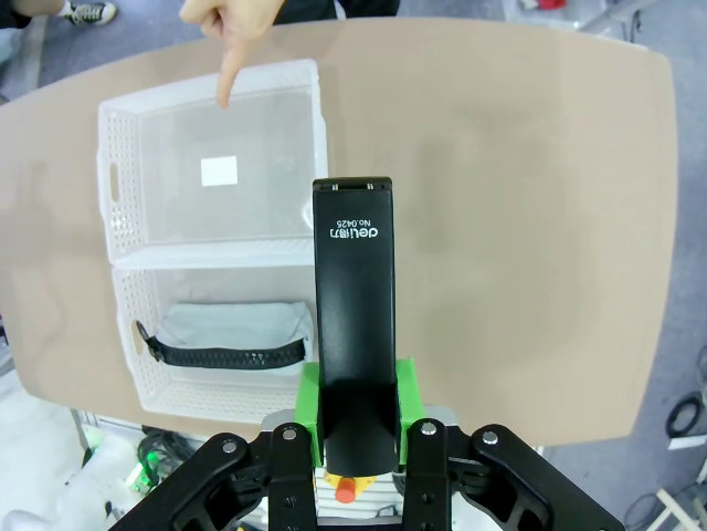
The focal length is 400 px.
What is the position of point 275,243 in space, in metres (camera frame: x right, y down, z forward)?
(-0.100, -0.036, 0.482)

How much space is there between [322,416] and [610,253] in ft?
1.577

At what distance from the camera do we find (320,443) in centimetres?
11.9

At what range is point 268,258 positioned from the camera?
441 mm

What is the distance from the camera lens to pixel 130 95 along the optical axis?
0.395m

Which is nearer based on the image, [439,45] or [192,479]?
[192,479]

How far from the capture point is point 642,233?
0.446 m

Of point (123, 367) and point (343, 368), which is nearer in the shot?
point (343, 368)

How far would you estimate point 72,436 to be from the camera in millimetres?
1607

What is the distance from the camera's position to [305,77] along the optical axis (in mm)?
407

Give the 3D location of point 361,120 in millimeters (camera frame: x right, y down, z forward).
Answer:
(5, -181, 452)

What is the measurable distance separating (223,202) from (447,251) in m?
0.289

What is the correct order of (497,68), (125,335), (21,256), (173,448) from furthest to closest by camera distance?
(173,448)
(21,256)
(125,335)
(497,68)

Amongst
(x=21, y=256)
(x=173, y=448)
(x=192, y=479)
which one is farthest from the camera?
(x=173, y=448)

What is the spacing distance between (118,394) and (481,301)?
0.600 meters

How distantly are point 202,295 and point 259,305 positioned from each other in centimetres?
8.8

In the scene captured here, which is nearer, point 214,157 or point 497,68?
point 497,68

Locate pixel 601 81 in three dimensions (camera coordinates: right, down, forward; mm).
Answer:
(313, -246, 406)

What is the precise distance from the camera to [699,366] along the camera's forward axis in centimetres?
138.5

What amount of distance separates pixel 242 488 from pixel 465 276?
1.394 ft

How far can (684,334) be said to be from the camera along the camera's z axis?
135.7 cm

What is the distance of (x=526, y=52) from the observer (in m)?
0.410

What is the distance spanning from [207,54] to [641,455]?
7.564 ft
